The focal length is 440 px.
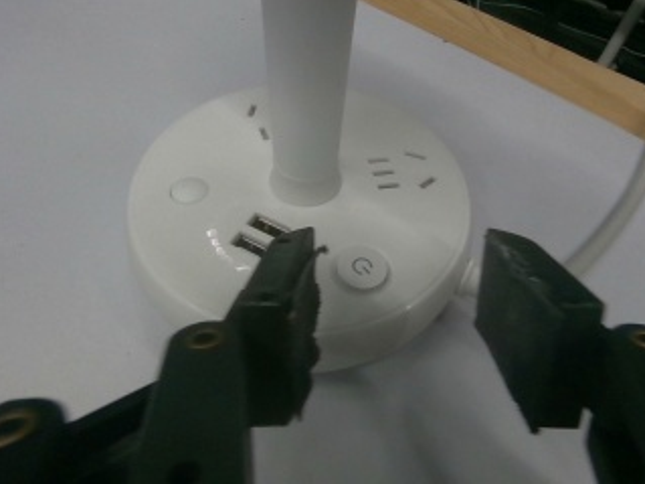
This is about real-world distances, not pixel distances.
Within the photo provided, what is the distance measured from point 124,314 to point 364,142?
10.4cm

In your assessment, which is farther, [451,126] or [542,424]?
[451,126]

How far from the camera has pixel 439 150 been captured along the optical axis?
16.6 cm

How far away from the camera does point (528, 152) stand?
213mm

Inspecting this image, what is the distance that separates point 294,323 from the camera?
7.6 centimetres

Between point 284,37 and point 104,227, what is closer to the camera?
point 284,37

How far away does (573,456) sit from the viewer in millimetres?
130

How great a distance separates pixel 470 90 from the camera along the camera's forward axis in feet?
0.789

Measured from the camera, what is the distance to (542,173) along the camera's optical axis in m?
0.204

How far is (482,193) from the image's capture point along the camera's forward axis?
194mm

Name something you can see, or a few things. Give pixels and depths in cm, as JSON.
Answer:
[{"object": "USB ports", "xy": [269, 225], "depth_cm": 14.0}, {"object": "straight stem", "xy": [306, 90], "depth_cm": 11.4}, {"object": "power button", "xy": [362, 268], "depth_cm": 13.1}]

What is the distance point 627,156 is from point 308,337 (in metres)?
0.215

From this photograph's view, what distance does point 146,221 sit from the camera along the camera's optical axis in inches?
5.49

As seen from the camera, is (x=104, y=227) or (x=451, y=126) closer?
(x=104, y=227)

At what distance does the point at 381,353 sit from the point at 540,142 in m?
0.154

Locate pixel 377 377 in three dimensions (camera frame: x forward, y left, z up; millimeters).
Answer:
(143, -18, -44)

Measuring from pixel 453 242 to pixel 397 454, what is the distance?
0.067 m

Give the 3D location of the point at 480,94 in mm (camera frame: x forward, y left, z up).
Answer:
(239, -89, 83)
